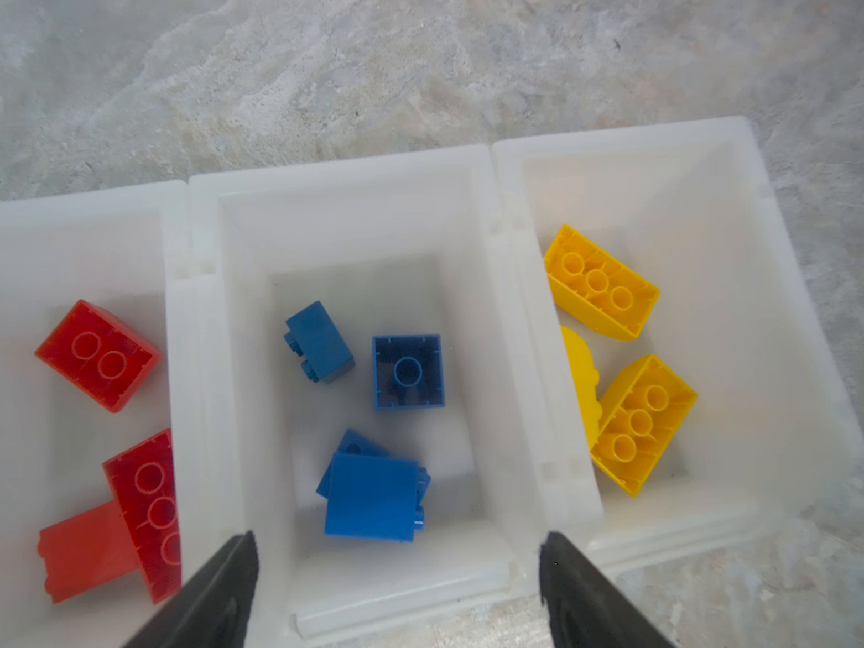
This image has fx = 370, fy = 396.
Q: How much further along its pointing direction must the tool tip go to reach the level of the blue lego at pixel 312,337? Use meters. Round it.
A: About 0.09 meters.
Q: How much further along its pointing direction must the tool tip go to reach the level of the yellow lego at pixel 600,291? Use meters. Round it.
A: About 0.13 meters.
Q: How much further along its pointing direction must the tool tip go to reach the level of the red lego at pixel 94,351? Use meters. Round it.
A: About 0.10 meters.
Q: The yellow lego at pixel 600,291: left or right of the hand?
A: I'm going with right.
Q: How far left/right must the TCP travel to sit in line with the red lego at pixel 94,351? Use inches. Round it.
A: For the red lego at pixel 94,351: 6 inches left.
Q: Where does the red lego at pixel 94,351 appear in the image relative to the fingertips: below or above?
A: The red lego at pixel 94,351 appears above the fingertips in the image.
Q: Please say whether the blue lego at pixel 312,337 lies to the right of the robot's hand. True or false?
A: False.
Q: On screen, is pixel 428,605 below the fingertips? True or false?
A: True.
